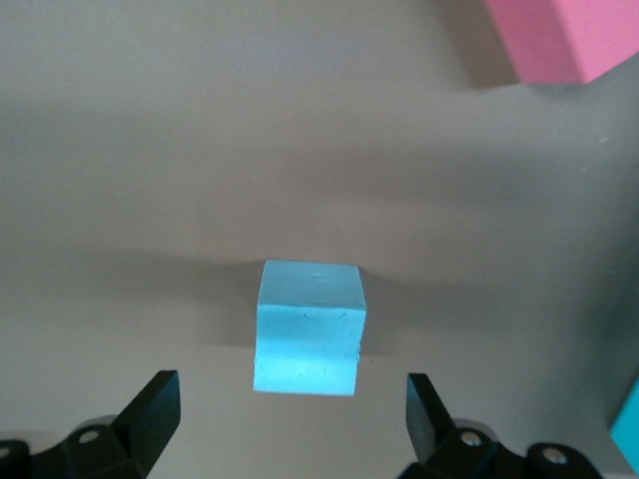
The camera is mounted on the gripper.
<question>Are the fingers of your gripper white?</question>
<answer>No, they're black.</answer>
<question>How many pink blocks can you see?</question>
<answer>I can see one pink block.</answer>
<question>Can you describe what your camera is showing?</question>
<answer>A few brightly coloured blocks sit on a plain grey surface, with one between and just beyond the two gripper fingers and others cut off at the right side of the view.</answer>
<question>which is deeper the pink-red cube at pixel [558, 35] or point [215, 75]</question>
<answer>point [215, 75]</answer>
